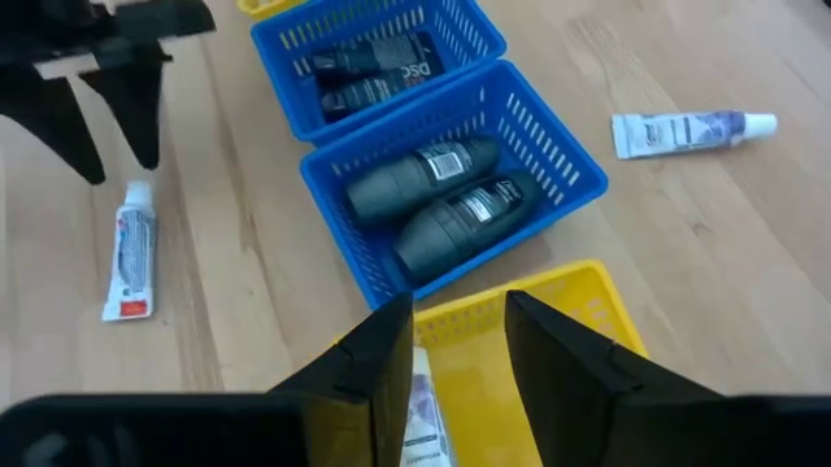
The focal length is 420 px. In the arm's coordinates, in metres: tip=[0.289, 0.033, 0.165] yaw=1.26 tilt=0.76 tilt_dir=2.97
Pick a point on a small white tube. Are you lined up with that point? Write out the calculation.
Small white tube: at (127, 305)
Going straight down, the gripper lands at: (469, 367)
Error right in the image ≈ -0.232 m
Error up in the image ≈ 0.041 m
Image right, in the arm's axes = (cos(yaw), sin(yaw)) = (cos(1.26), sin(1.26)) = (0.306, 0.952)
Image up, in the arm's axes = (-sin(yaw), cos(yaw)) = (-0.952, 0.306)
Move = error right · image right + error up · image up = -0.232 · (0.306, 0.952) + 0.041 · (-0.952, 0.306) = (-0.110, -0.208) m
New position = tip + move = (0.289, 0.033) + (-0.110, -0.208) = (0.179, -0.175) m
Length of the move = √((-0.110)² + (-0.208)²) = 0.235 m
Lined up (within 0.02 m)? 0.235 ≥ 0.02, so no
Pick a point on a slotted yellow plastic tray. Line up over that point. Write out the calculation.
Slotted yellow plastic tray: at (460, 328)
Going straight down, the gripper lands at: (469, 367)
Error right in the image ≈ -0.003 m
Error up in the image ≈ 0.020 m
Image right, in the arm's axes = (cos(yaw), sin(yaw)) = (cos(1.26), sin(1.26)) = (0.306, 0.952)
Image up, in the arm's axes = (-sin(yaw), cos(yaw)) = (-0.952, 0.306)
Move = error right · image right + error up · image up = -0.003 · (0.306, 0.952) + 0.020 · (-0.952, 0.306) = (-0.020, 0.003) m
New position = tip + move = (0.289, 0.033) + (-0.020, 0.003) = (0.269, 0.036) m
Length of the move = √((-0.020)² + 0.003²) = 0.02022 m
Lined up before the move (within 0.02 m)? 0.02022 ≥ 0.02, so no
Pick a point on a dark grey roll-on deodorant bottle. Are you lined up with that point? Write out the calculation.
Dark grey roll-on deodorant bottle: at (403, 186)
Going straight down, the gripper lands at: (469, 367)
Error right in the image ≈ -0.035 m
Error up in the image ≈ 0.106 m
Image right, in the arm's axes = (cos(yaw), sin(yaw)) = (cos(1.26), sin(1.26)) = (0.306, 0.952)
Image up, in the arm's axes = (-sin(yaw), cos(yaw)) = (-0.952, 0.306)
Move = error right · image right + error up · image up = -0.035 · (0.306, 0.952) + 0.106 · (-0.952, 0.306) = (-0.112, -0.001) m
New position = tip + move = (0.289, 0.033) + (-0.112, -0.001) = (0.177, 0.032) m
Length of the move = √((-0.112)² + (-0.001)²) = 0.112 m
Lined up (within 0.02 m)? 0.112 ≥ 0.02, so no
